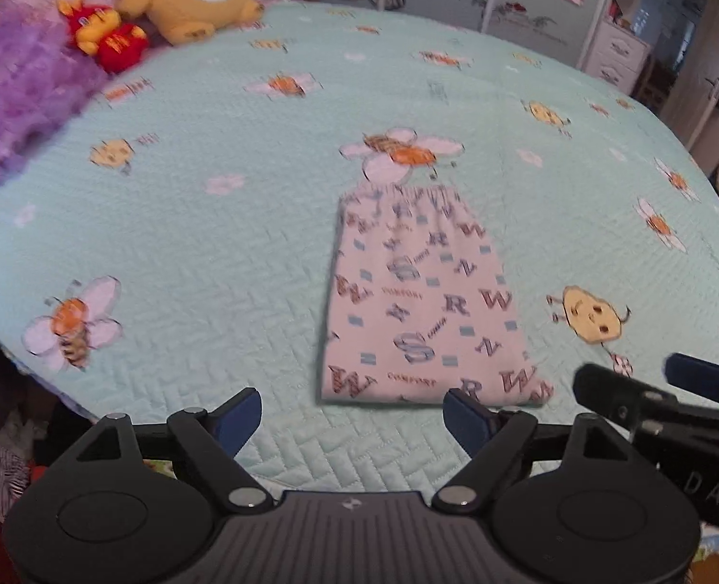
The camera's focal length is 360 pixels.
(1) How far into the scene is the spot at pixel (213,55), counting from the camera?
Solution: 27.7 in
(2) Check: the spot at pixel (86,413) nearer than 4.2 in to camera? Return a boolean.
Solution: false
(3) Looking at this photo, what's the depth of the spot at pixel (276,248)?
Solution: 13.9 in
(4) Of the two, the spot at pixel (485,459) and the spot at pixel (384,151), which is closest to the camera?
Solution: the spot at pixel (485,459)
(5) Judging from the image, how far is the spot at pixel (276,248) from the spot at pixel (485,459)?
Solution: 12.5 in
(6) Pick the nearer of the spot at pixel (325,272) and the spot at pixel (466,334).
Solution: the spot at pixel (466,334)
